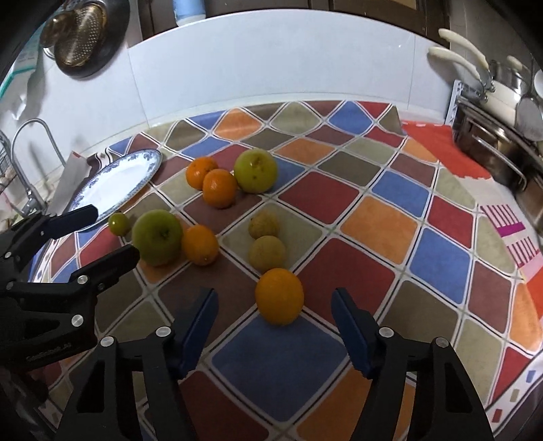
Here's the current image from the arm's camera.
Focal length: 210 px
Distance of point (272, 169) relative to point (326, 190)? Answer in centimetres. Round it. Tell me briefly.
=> Point (326, 190) and point (272, 169) are 7 cm apart.
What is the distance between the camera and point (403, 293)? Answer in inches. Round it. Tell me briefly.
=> The distance between the lens and point (403, 293) is 6 in.
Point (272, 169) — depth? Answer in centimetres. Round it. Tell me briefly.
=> The distance from the camera to point (272, 169) is 21 cm.
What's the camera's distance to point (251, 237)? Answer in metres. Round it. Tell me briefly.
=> In camera coordinates, point (251, 237) has a depth of 0.19 m.
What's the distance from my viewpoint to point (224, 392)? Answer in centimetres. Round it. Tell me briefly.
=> Point (224, 392) sits 10 cm from the camera.
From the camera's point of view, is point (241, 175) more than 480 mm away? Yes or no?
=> No
